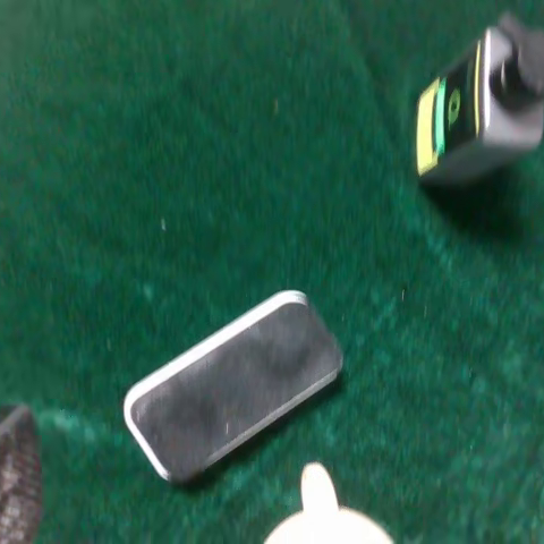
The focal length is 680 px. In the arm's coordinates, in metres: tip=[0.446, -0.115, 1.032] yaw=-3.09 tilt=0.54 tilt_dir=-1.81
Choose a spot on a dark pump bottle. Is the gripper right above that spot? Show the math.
Dark pump bottle: pixel (481, 107)
Going straight down, the gripper lands at: (202, 388)
Error right in the image ≈ 0.146 m
Error up in the image ≈ 0.152 m
Image right, in the arm's axes = (cos(yaw), sin(yaw)) = (cos(-3.09), sin(-3.09)) = (-0.999, -0.052)
Image up, in the arm's axes = (-sin(yaw), cos(yaw)) = (0.052, -0.999)
Move = error right * image right + error up * image up = 0.146 * (-0.999, -0.052) + 0.152 * (0.052, -0.999) = (-0.138, -0.159) m
Target = tip + move = (0.446, -0.115) + (-0.138, -0.159) = (0.308, -0.274) m
Length of the move = sqrt((-0.138)^2 + (-0.159)^2) = 0.211 m
Lined up (within 0.02 m)? 0.211 >= 0.02, so no
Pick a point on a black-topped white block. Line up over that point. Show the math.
Black-topped white block: pixel (232, 385)
Going straight down, the gripper lands at: (202, 388)
Error right in the image ≈ 0.017 m
Error up in the image ≈ 0.001 m
Image right, in the arm's axes = (cos(yaw), sin(yaw)) = (cos(-3.09), sin(-3.09)) = (-0.999, -0.052)
Image up, in the arm's axes = (-sin(yaw), cos(yaw)) = (0.052, -0.999)
Move = error right * image right + error up * image up = 0.017 * (-0.999, -0.052) + 0.001 * (0.052, -0.999) = (-0.017, -0.002) m
Target = tip + move = (0.446, -0.115) + (-0.017, -0.002) = (0.429, -0.117) m
Length of the move = sqrt((-0.017)^2 + (-0.002)^2) = 0.017 m
Already lined up (within 0.02 m)? 0.017 < 0.02, so yes
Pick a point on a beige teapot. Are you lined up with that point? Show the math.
Beige teapot: pixel (316, 517)
Going straight down, the gripper lands at: (202, 388)
Error right in the image ≈ 0.062 m
Error up in the image ≈ -0.069 m
Image right, in the arm's axes = (cos(yaw), sin(yaw)) = (cos(-3.09), sin(-3.09)) = (-0.999, -0.052)
Image up, in the arm's axes = (-sin(yaw), cos(yaw)) = (0.052, -0.999)
Move = error right * image right + error up * image up = 0.062 * (-0.999, -0.052) + (-0.069) * (0.052, -0.999) = (-0.066, 0.066) m
Target = tip + move = (0.446, -0.115) + (-0.066, 0.066) = (0.380, -0.049) m
Length of the move = sqrt((-0.066)^2 + 0.066^2) = 0.093 m
Lined up (within 0.02 m)? 0.093 >= 0.02, so no
